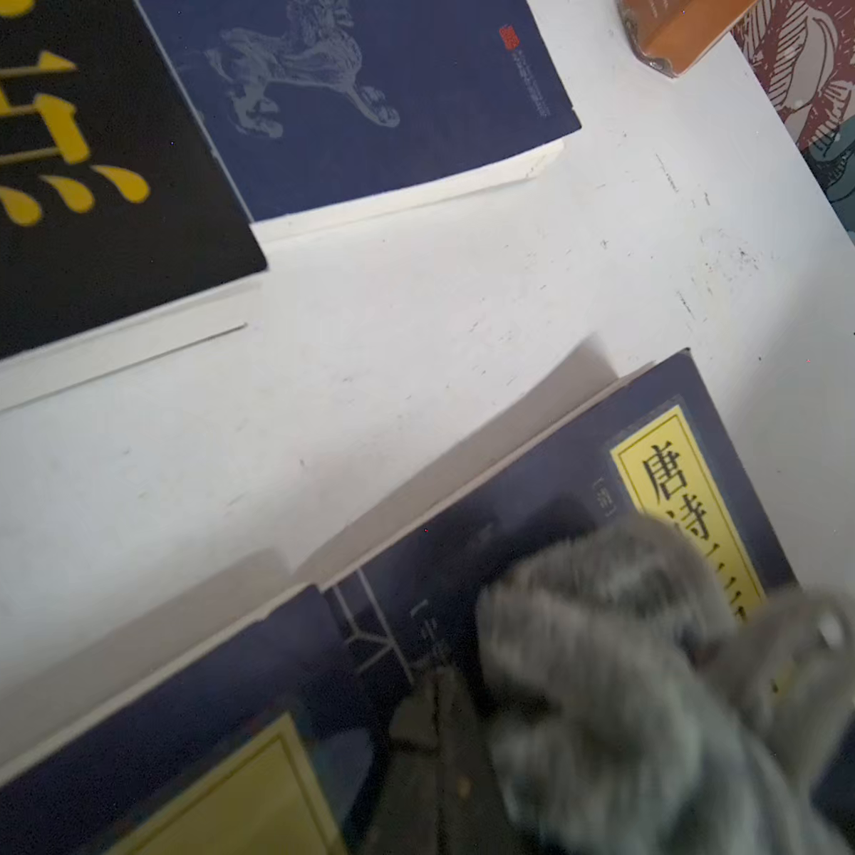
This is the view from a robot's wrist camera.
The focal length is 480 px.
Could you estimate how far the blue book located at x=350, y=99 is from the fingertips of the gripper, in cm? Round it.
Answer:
14 centimetres
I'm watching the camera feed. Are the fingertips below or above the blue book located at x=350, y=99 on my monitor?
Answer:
below
